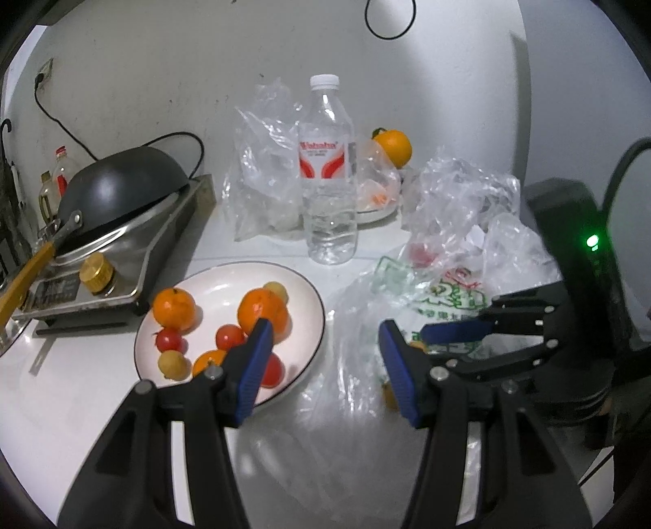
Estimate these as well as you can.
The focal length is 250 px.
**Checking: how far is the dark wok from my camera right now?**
0.275 meters.

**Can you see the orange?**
Yep.

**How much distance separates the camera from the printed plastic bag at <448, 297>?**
0.246 meters.

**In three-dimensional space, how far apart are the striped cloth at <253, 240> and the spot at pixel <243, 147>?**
This photo doesn't show any striped cloth.

